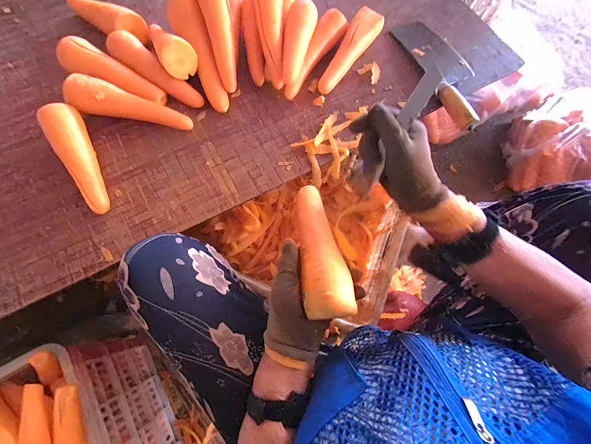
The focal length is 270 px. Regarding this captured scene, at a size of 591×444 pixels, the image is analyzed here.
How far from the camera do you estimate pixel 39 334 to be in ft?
2.358

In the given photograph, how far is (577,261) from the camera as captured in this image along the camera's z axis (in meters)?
0.377

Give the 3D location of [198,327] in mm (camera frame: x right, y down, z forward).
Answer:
(-115, 124, 318)

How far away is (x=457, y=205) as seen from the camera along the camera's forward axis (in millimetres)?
320

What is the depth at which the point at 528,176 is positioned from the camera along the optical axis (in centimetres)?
74.4

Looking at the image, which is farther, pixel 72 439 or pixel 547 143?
pixel 547 143

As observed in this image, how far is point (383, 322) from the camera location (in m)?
0.500

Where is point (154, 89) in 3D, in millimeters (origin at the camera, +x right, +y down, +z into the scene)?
(-245, -230, 468)

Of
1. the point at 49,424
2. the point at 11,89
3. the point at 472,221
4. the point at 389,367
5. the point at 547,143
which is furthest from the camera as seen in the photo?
the point at 547,143

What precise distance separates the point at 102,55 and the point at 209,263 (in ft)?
1.348

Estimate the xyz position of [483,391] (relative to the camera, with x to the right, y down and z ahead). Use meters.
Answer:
(0.175, 0.157, 0.250)

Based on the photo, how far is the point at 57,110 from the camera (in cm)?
41.7

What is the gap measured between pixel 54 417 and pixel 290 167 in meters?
0.514

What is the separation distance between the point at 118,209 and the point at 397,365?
44.9 centimetres

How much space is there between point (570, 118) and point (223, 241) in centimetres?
89.0

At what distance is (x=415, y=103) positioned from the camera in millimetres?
315

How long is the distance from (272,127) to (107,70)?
11.52 inches

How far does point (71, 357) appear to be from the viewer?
17.97 inches

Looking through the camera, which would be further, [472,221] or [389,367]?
[472,221]

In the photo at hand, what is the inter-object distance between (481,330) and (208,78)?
1.943ft

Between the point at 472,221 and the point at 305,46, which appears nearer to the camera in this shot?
the point at 472,221

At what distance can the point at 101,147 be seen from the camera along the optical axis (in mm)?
461

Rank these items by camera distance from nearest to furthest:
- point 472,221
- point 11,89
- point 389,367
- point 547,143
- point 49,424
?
point 389,367, point 472,221, point 49,424, point 11,89, point 547,143
